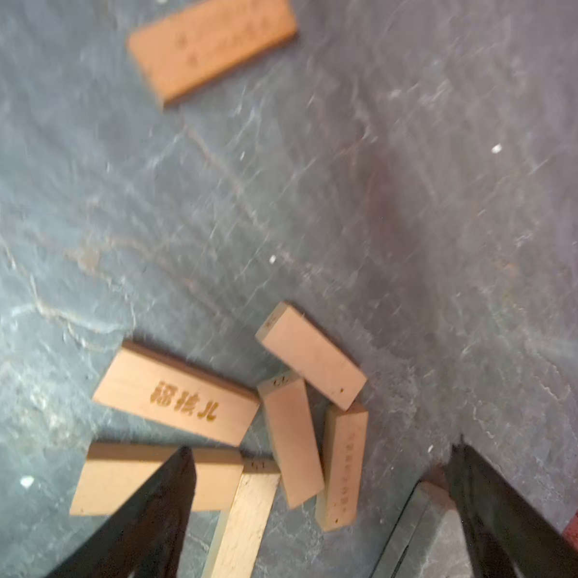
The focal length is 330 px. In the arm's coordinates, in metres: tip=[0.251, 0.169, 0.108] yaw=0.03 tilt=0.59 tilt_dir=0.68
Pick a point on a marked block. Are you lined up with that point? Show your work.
Marked block: at (148, 385)
Where the gripper would land: (237, 359)
Gap right in the picture ≈ -0.044 m
Gap up in the picture ≈ -0.001 m
Picture right, in the arm's axes = (cos(yaw), sin(yaw)) = (cos(0.03), sin(0.03)) = (1.000, 0.030)
Picture up, in the arm's axes = (-sin(yaw), cos(yaw)) = (-0.030, 1.000)
Move = gap right * picture right + gap up * picture up = -0.044 * (1.000, 0.030) + (-0.001) * (-0.030, 1.000) = (-0.044, -0.002) m
New position = tip + move = (0.251, 0.169) + (-0.044, -0.002) = (0.207, 0.167) m
Distance to move = sqrt((-0.044)^2 + (-0.002)^2) = 0.044 m
Lined up (within 0.02 m)? 0.044 >= 0.02, so no
